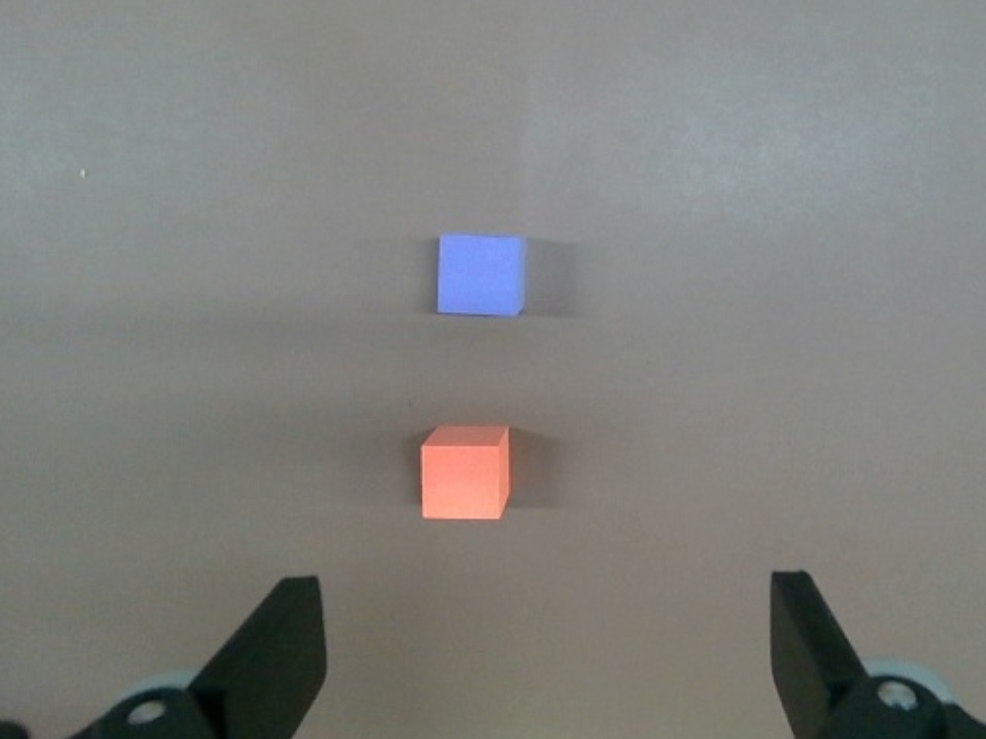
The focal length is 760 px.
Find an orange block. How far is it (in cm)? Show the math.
Position in the image: (464, 472)
Opposite edges: (465, 425), (465, 519)
Span in the image = 519 - 425 = 94 px
Real span ≈ 7.6 cm
Distance = focal length × real span / span in the image = 760 × 7.6 / 94 = 61.4 cm
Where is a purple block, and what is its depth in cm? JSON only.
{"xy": [482, 274], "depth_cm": 57.9}
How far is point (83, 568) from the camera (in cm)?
68.0
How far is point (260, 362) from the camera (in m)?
0.65
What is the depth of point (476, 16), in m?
0.61
